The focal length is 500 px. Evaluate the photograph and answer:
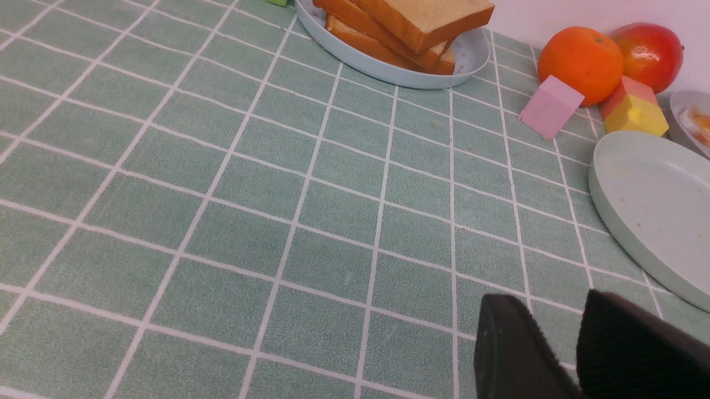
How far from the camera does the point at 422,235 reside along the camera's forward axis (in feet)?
0.986

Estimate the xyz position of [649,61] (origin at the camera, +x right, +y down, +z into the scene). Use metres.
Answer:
(0.279, -0.138, 0.483)

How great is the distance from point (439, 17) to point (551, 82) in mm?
115

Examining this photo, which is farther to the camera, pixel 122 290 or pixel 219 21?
pixel 219 21

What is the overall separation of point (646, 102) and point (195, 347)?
0.447 meters

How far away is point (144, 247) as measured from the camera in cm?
23.2

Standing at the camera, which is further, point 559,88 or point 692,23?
point 692,23

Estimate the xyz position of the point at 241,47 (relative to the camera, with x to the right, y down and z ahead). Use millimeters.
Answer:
(-87, -117, 372)

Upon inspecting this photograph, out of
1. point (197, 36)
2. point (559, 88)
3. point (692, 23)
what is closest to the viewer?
point (197, 36)

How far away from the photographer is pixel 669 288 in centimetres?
33.9

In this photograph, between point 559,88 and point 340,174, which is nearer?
point 340,174

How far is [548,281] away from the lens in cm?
31.0

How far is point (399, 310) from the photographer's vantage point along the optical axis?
0.256 m

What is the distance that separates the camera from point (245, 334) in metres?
0.219

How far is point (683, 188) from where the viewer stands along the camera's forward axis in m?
0.451

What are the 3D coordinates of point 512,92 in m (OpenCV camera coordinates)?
(0.145, -0.107, 0.473)

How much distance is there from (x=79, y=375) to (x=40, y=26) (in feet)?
0.773

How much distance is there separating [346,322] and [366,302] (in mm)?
17

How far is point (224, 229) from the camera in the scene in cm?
25.4

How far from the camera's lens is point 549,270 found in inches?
12.50

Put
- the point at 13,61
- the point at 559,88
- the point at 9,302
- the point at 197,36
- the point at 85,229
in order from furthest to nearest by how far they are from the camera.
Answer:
the point at 559,88 → the point at 197,36 → the point at 13,61 → the point at 85,229 → the point at 9,302

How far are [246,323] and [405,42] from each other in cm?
25.8

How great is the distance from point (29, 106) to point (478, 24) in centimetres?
34.8
